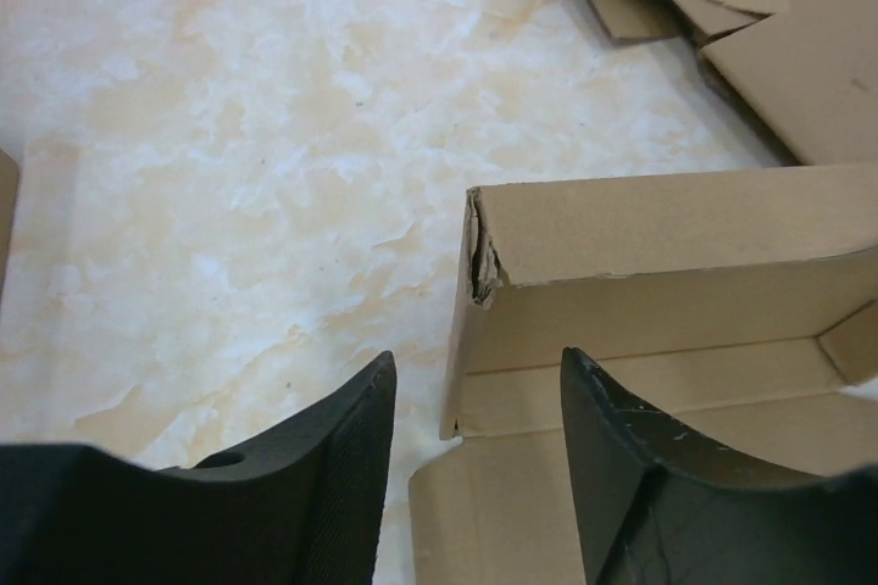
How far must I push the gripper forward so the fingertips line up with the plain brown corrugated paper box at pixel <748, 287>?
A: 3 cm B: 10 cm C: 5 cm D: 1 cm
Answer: C
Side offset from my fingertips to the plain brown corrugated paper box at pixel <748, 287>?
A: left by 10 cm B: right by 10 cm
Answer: B
